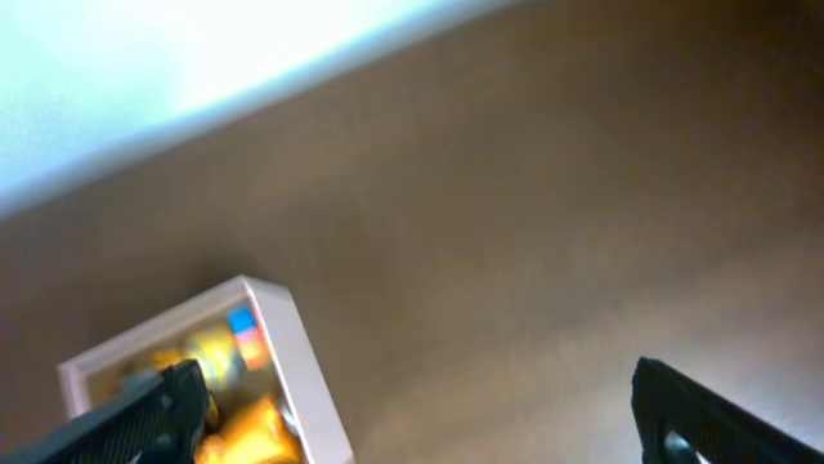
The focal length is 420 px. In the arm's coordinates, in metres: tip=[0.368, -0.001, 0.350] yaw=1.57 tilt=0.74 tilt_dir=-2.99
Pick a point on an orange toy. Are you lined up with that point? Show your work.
Orange toy: pixel (252, 440)
Where the gripper would land if it went straight down: (454, 367)
Offset right in the image ≈ -0.184 m
Offset up in the image ≈ -0.066 m
Image right, in the arm's axes = (cos(yaw), sin(yaw)) = (cos(1.57), sin(1.57)) = (0.001, 1.000)
Image up, in the arm's axes = (-sin(yaw), cos(yaw)) = (-1.000, 0.001)
Move = offset right × image right + offset up × image up = -0.184 × (0.001, 1.000) + (-0.066) × (-1.000, 0.001) = (0.066, -0.184) m
Target = tip + move = (0.368, -0.001) + (0.066, -0.184) = (0.434, -0.185) m
Distance to move = √(0.066² + (-0.184)²) = 0.195 m
Lined up (within 0.02 m)? 0.195 ≥ 0.02, so no
